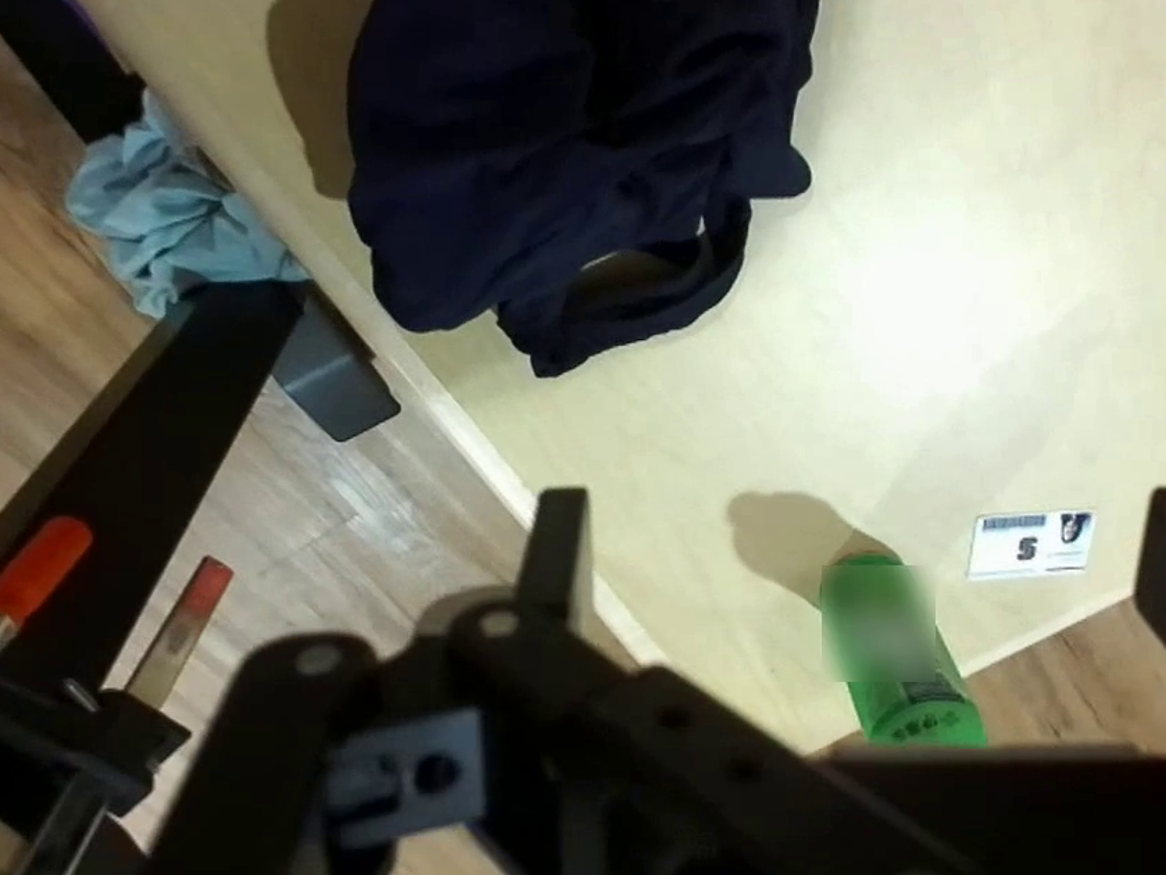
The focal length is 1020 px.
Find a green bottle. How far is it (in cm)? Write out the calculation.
Pixel: (887, 646)
Edges: (847, 683), (941, 639)
Span in the image = √((941 - 847)² + (683 - 639)²) = 104 px
True span ≈ 6.4 cm
Distance from the camera = focal length · true span / span in the image = 1020 · 6.4 / 104 = 62.8 cm
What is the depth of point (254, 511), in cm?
116.9
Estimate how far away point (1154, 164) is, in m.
0.591
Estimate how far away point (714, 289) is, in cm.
57.4
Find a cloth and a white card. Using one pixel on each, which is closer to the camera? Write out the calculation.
Cloth: at (579, 70), depth ≈ 41.7 cm
White card: at (1029, 546), depth ≈ 72.4 cm
Comparison: 41.7 < 72.4
Closer to the camera: cloth
